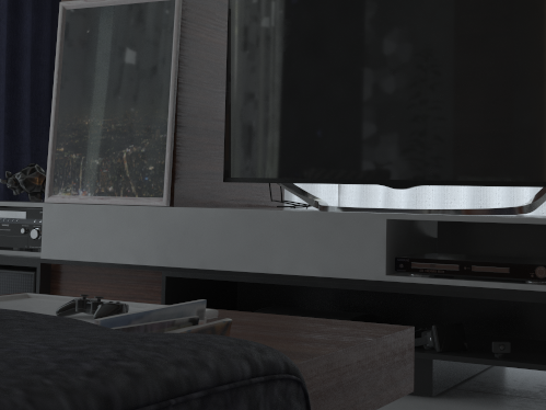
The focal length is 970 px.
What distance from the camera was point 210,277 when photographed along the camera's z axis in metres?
2.99

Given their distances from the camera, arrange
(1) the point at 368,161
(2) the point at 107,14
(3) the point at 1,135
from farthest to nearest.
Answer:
1. (3) the point at 1,135
2. (2) the point at 107,14
3. (1) the point at 368,161

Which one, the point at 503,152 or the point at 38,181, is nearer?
the point at 503,152

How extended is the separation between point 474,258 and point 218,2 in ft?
4.17

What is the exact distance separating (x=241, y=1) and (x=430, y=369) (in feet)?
4.37

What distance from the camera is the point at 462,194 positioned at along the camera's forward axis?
426 cm

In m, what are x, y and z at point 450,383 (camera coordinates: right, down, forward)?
(0.51, 0.51, 2.87)

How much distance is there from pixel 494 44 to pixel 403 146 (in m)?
0.40

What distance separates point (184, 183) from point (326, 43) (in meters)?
0.65

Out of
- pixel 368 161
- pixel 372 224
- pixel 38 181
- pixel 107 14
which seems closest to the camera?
pixel 372 224

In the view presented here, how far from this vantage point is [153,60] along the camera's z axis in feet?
10.3

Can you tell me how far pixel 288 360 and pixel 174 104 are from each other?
9.48 feet

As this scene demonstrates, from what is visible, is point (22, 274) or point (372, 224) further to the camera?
point (22, 274)

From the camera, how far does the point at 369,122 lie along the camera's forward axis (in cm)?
297

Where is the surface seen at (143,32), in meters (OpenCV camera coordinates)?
(-0.43, -0.57, 3.17)

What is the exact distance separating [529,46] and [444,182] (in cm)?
46

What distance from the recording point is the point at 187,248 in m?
3.03

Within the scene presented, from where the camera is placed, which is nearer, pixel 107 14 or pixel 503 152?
pixel 503 152

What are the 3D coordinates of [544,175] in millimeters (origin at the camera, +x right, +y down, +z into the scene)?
(762, -83, 2730)

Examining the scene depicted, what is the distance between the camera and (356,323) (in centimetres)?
155

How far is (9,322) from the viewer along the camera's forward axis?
0.24m

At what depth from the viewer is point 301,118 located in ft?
10.1

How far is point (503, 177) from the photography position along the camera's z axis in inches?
110
